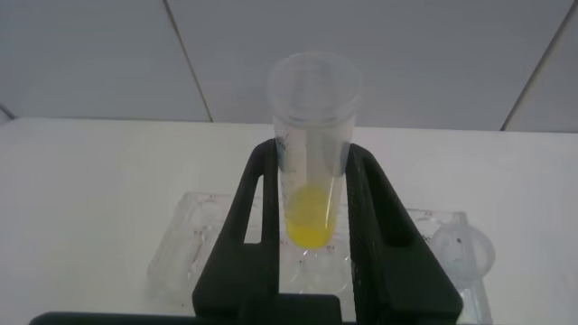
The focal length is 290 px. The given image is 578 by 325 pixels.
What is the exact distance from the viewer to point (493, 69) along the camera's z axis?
1.035 ft

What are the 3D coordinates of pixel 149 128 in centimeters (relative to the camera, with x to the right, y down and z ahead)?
(-21.3, -5.8, 45.3)

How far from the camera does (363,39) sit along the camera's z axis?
0.316 metres

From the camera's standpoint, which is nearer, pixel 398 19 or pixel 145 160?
pixel 398 19

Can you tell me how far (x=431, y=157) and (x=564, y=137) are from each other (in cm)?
16.6

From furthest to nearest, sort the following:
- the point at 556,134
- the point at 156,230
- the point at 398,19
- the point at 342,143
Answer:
the point at 556,134 → the point at 156,230 → the point at 398,19 → the point at 342,143

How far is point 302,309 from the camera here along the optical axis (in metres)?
0.063

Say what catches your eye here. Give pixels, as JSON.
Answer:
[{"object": "clear rack", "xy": [185, 243]}]

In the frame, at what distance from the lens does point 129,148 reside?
42.8cm

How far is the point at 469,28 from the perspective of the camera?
290mm

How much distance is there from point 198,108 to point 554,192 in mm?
448

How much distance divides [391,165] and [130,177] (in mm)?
338

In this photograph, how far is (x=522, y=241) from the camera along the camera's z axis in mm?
280

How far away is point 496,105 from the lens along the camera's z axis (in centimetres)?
34.6

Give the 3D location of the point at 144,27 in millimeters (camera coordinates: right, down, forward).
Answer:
(-171, -166, 348)

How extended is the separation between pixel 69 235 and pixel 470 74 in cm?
49.5

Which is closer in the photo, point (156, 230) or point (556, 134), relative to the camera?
point (156, 230)

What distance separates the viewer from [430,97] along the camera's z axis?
0.354 m
